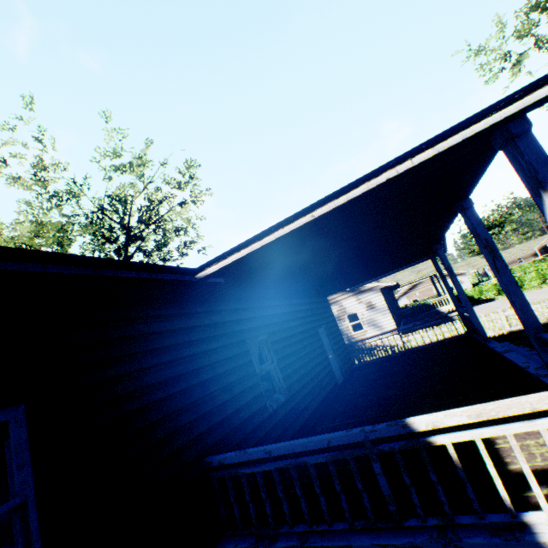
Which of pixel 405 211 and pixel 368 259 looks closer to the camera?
pixel 405 211

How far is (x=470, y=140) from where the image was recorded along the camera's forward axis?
241cm

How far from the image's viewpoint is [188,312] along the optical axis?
4.95m

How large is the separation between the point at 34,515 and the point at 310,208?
12.2 ft

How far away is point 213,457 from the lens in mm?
3922

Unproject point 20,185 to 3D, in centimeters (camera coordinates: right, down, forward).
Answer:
(-1700, -593, 1834)

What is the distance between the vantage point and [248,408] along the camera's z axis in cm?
528

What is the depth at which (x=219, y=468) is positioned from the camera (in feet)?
13.6

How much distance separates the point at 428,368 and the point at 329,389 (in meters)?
3.12

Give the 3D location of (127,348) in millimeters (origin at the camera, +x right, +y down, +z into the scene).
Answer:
(-1970, 1005, 3676)

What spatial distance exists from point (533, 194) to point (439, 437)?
254 cm

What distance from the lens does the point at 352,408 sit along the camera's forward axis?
725cm

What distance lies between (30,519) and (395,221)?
5553 millimetres

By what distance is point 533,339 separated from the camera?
433cm

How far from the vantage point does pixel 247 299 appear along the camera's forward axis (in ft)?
22.3

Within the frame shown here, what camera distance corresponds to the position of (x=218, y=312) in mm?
5688

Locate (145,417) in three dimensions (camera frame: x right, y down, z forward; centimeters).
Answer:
(-164, 184, 352)

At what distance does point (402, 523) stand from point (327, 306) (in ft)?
33.7

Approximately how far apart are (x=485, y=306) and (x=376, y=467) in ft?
96.1

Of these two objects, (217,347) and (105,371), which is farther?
(217,347)

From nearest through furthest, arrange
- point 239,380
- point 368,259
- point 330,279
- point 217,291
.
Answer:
point 217,291 → point 239,380 → point 368,259 → point 330,279

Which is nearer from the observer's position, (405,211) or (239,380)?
(405,211)

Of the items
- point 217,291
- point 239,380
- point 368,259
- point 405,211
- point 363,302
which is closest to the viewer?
point 405,211
